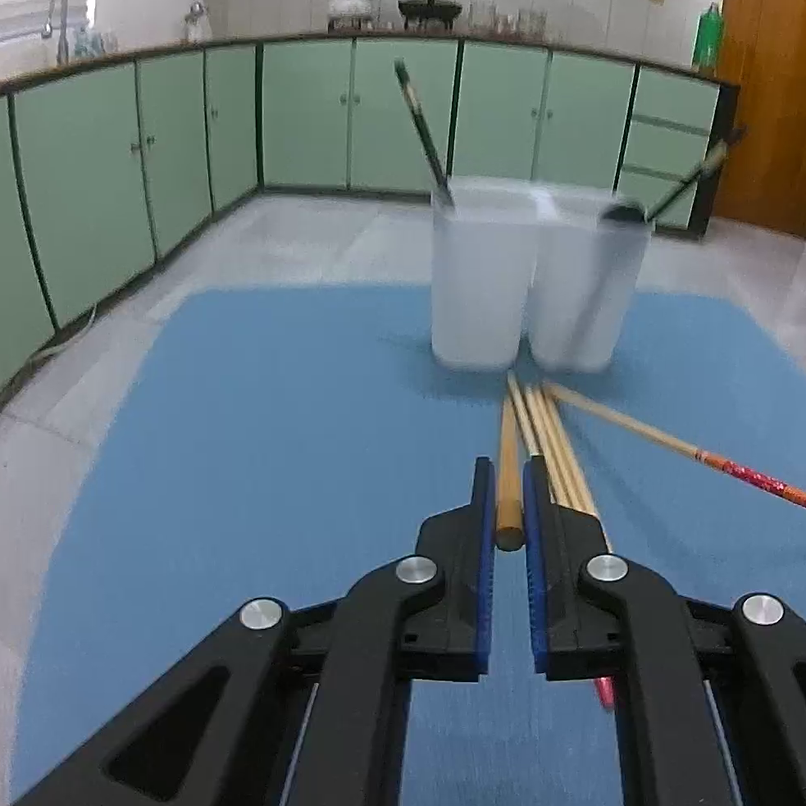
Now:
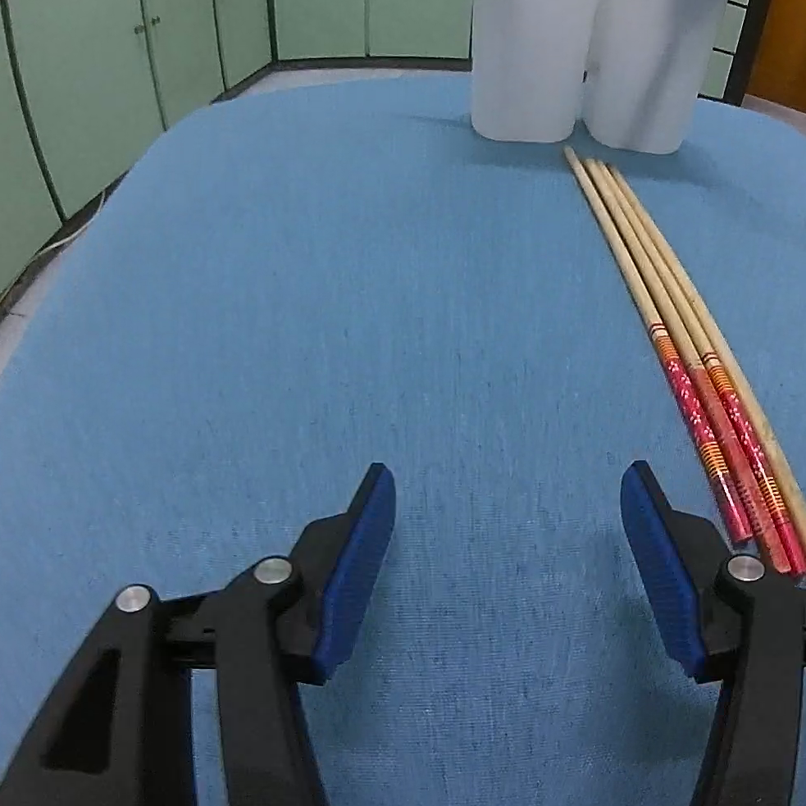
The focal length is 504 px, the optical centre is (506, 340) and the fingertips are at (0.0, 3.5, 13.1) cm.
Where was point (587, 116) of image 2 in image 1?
[530, 338]
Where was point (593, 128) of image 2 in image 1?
[534, 349]
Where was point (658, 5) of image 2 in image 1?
[586, 255]
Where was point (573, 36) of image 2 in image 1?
[513, 287]
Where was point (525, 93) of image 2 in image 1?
[474, 331]
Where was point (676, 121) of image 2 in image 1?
[606, 341]
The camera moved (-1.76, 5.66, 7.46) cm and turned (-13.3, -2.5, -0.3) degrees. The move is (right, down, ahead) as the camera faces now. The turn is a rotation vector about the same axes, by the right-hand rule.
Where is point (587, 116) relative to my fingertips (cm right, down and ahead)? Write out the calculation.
Match in image 1: (530, 338)
Lens distortion: too large to triangulate
Estimated depth ≈ 30.2 cm
Right of the camera ≈ 5.3 cm
Down from the camera ≈ -14.6 cm
Offset = (right, down, depth) - fingertips = (5.3, -14.6, 30.2) - (0.0, 3.5, 13.1) = (5.3, -18.1, 17.1) cm
Between the fingers? no
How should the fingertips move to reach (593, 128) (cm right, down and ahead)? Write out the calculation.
Match in image 1: (534, 349)
Lens distortion: too large to triangulate
Estimated depth ≈ 30.3 cm
Right of the camera ≈ 5.6 cm
Down from the camera ≈ -13.8 cm
Offset = (right, down, depth) - fingertips = (5.6, -13.8, 30.3) - (0.0, 3.5, 13.1) = (5.6, -17.3, 17.2) cm
Between the fingers? no
